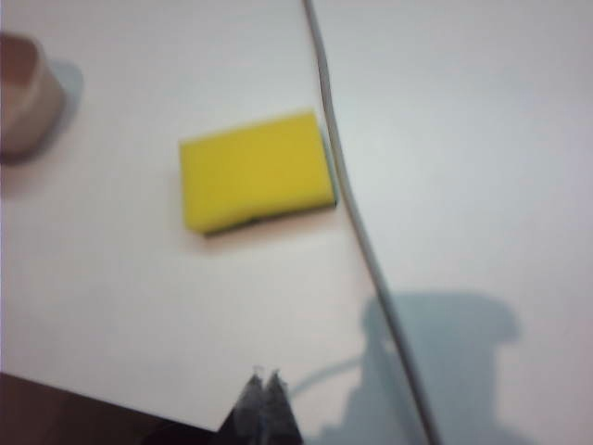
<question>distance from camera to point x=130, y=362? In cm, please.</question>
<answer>Roughly 30.4 centimeters from the viewpoint.</answer>
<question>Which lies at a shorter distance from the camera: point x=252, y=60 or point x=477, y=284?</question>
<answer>Point x=477, y=284 is nearer.</answer>
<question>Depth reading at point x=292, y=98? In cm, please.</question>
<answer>Roughly 34.6 centimeters from the viewpoint.</answer>
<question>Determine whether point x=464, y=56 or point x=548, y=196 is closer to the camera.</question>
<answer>That would be point x=548, y=196.</answer>
